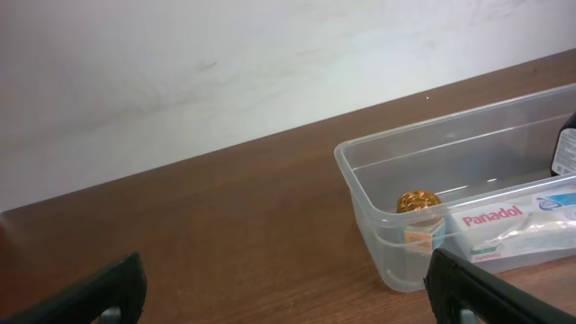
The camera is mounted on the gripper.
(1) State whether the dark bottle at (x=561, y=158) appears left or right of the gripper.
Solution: Right, no doubt.
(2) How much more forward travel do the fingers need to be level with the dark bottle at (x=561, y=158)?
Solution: That'd be 8.3 in.
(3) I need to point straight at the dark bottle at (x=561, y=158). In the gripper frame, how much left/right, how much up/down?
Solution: It's 11.5 in right and 2.4 in down in the gripper's frame.
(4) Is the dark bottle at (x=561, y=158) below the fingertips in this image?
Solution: No.
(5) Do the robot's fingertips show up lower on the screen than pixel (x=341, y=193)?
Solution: Yes.
